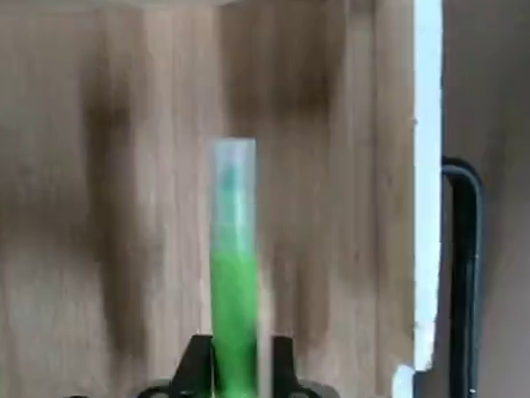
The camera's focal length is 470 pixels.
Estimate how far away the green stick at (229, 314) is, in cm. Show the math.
Physical size ~ 1.4 cm
Edge pixels: (212, 315), (258, 314)
Apparent size = sqrt((258 - 212)**2 + (315 - 314)**2) = 46 px
Distance from the camera = focal length * physical size / apparent size = 470 * 1.4 / 46 = 14.3 cm
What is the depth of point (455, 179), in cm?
19.0
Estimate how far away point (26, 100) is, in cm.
18.9
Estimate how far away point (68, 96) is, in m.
0.19
